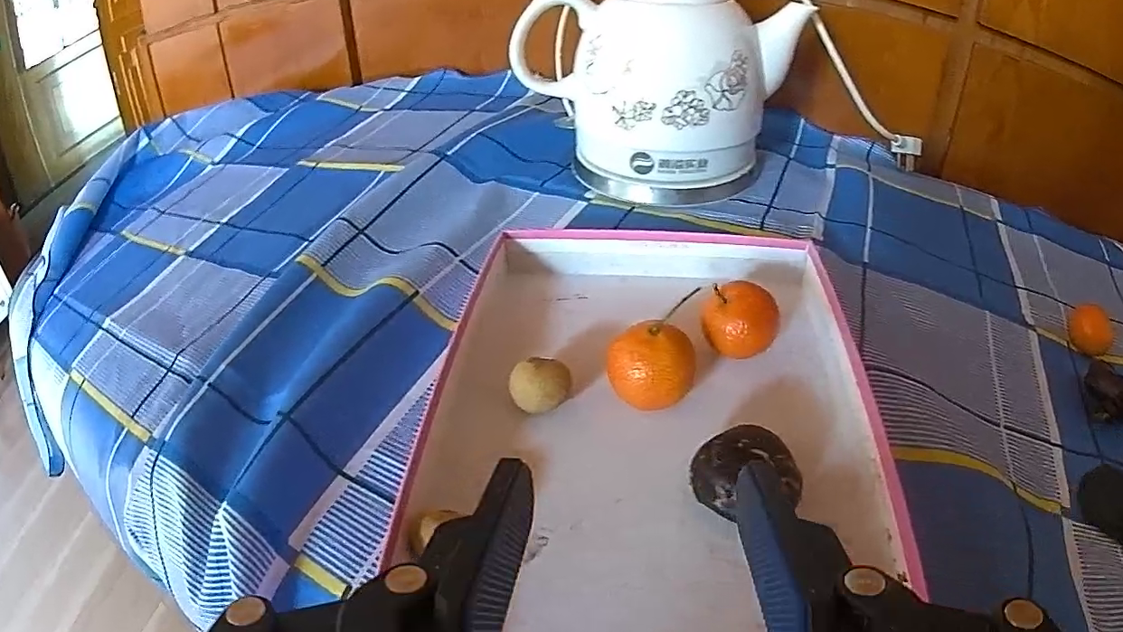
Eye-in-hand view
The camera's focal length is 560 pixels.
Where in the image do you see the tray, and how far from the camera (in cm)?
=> (817, 375), 27.3 centimetres
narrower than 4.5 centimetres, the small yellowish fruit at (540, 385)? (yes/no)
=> yes
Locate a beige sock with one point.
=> can't see any beige sock
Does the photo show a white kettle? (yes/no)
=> yes
